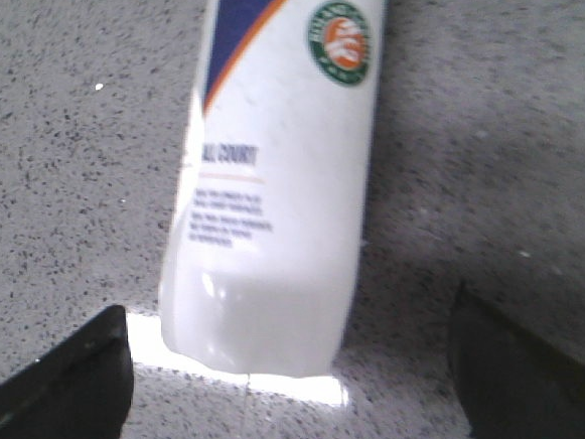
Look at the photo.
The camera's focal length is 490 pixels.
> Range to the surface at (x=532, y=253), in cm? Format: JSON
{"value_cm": 22.1}
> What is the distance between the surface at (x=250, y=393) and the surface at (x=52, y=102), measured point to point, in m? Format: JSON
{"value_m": 0.179}
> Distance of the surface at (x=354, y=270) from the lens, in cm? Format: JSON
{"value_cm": 18.8}
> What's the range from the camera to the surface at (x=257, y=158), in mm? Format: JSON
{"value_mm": 166}
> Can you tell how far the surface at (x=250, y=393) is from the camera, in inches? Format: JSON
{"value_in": 9.1}
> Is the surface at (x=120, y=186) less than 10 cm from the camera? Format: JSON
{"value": false}
